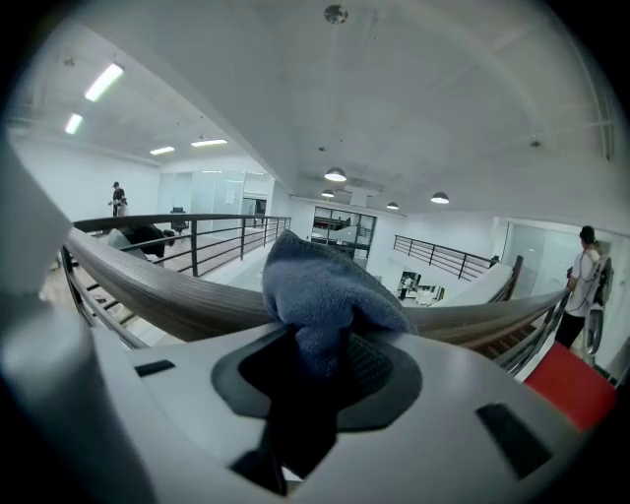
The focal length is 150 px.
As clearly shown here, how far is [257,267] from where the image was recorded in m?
3.250

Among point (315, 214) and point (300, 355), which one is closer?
point (300, 355)

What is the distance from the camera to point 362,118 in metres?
2.726

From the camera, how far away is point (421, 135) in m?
2.576

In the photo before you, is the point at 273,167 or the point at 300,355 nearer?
the point at 300,355

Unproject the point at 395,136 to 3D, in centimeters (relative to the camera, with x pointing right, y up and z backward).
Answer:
(203.0, 280.9, -297.2)

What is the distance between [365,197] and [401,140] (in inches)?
136.88

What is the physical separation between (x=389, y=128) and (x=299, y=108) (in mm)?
2156

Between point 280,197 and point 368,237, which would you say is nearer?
point 280,197

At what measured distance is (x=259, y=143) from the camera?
2374mm

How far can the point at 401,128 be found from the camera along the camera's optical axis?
104.58 inches

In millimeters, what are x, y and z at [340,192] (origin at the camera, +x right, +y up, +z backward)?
(1284, 2786, -7184)

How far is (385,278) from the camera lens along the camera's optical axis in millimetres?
8790

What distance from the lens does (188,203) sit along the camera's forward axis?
4988 millimetres

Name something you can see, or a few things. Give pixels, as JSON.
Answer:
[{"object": "cloth", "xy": [325, 284]}]

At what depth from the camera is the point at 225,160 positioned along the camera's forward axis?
15.339ft

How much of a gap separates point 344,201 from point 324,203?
1.091m

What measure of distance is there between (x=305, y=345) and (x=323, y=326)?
20mm
